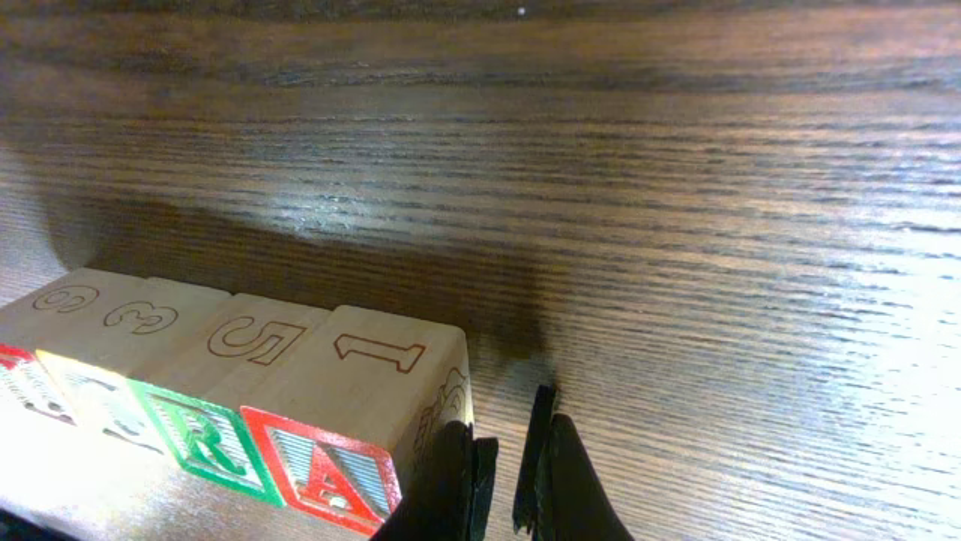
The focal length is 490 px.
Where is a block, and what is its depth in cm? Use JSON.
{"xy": [346, 412], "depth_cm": 8.0}
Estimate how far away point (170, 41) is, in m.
0.085
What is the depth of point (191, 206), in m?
0.107
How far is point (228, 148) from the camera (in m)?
0.094
